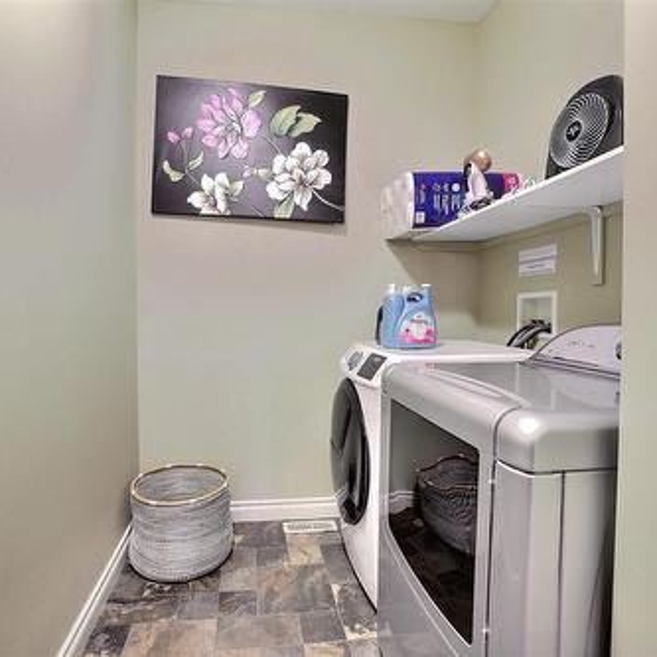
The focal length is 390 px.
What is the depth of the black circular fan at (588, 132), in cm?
107.3
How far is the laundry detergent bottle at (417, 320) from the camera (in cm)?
151.9
